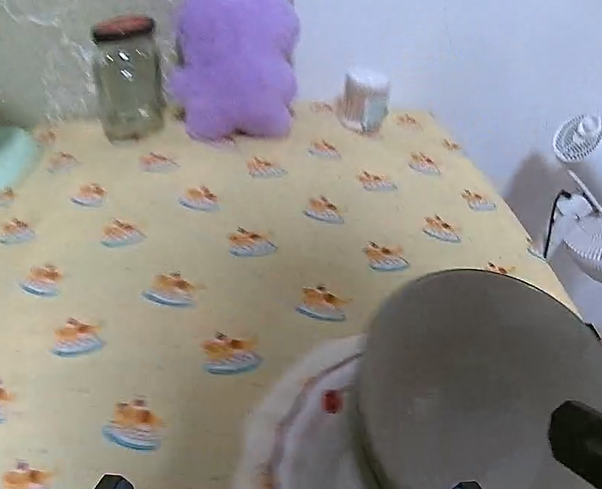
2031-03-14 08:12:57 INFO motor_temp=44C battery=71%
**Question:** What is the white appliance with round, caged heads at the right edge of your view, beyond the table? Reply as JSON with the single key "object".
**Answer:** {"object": "fan"}

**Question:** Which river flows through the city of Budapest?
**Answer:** The Danube

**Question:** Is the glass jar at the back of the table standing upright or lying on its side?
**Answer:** The glass jar is standing upright.

**Question:** How far does the spot located at (487, 404) lie from the point of view of this shot?
**Answer:** Close to 18.1cm.

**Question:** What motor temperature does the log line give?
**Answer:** 44 °C

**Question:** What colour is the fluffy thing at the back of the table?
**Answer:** Purple

